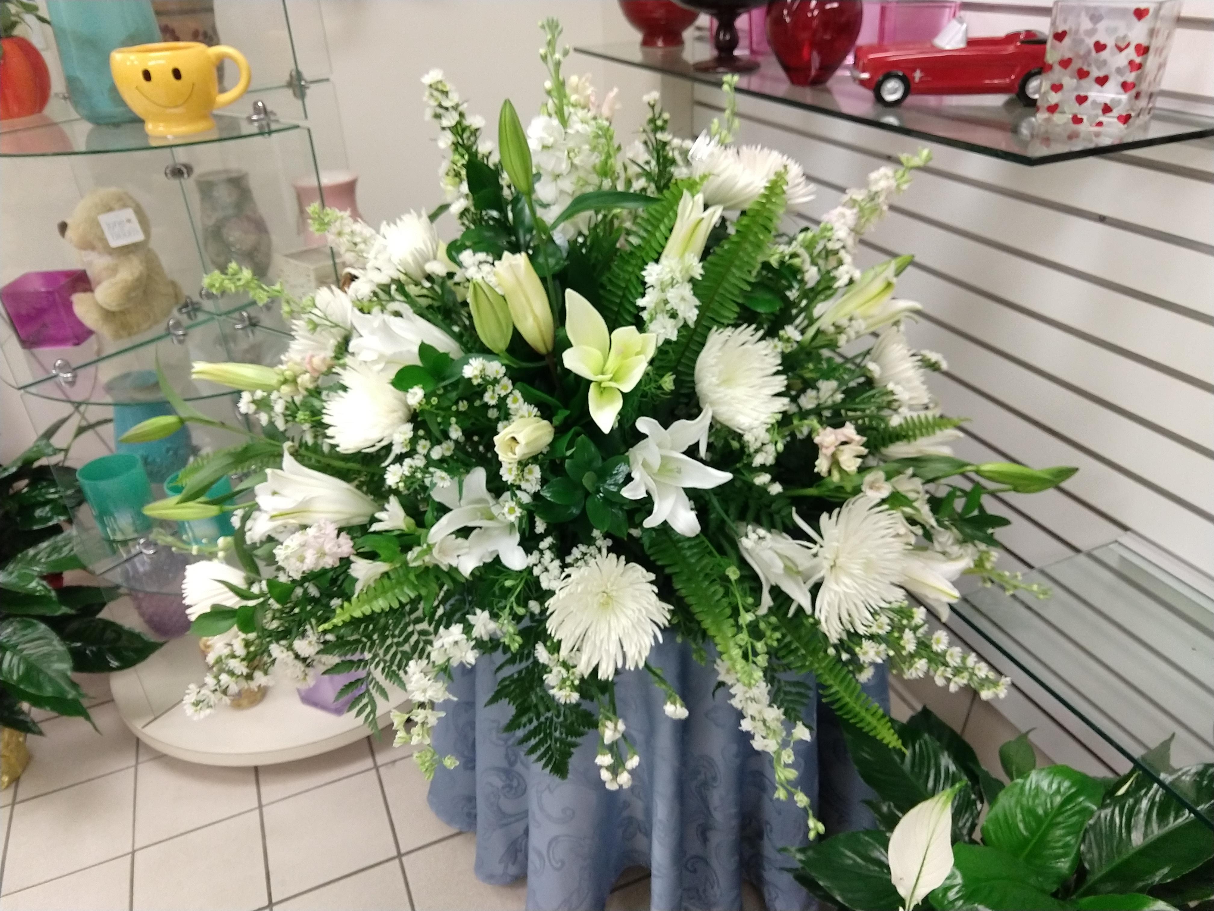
* **the pink glass vase at 333,198 z-depth (meters):** 1.35
* **depth reading for the yellow smiley face mug at 175,84 (meters):** 1.09
* **Euclidean the ceramic vase on shelf at 232,221–the yellow smiley face mug at 175,84 (meters):** 0.26
* **the ceramic vase on shelf at 232,221 camera depth (meters):** 1.33
* **the spot at 1093,362 distance from viewpoint (meters):** 0.97
